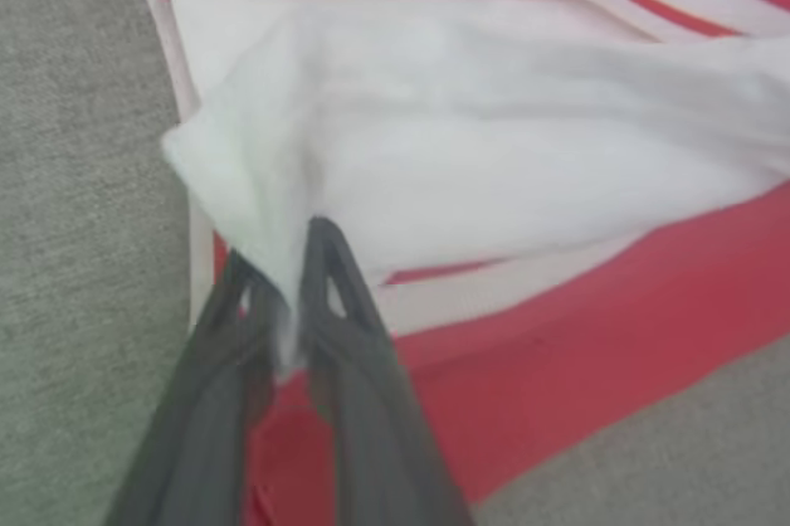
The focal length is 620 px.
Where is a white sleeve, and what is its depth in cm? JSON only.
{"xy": [517, 127], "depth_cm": 12.5}
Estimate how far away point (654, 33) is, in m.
0.134
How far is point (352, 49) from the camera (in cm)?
11.7
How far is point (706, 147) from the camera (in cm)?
13.4
